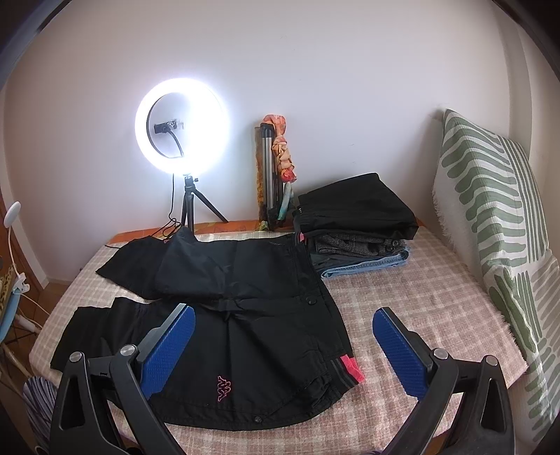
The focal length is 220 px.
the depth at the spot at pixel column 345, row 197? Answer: 50.0 cm
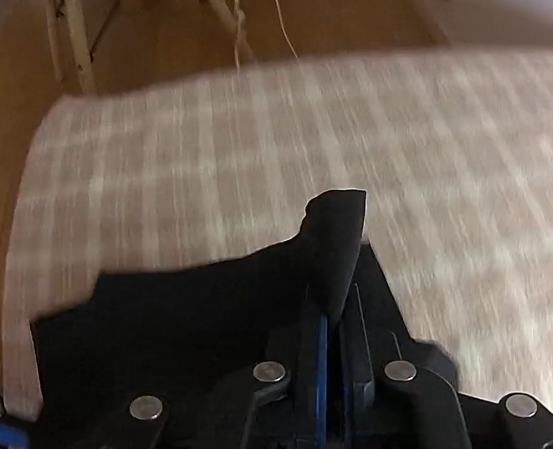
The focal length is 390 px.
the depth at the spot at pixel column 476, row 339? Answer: 17.9 cm
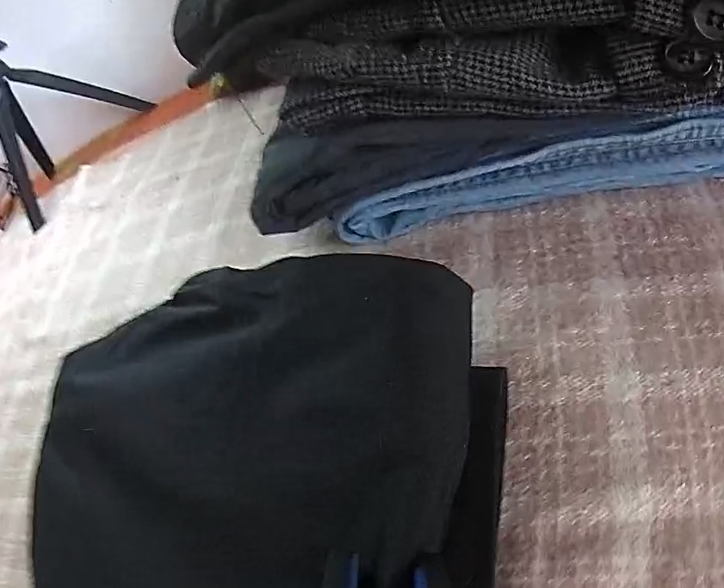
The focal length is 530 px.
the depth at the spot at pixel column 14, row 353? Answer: 31.6 cm
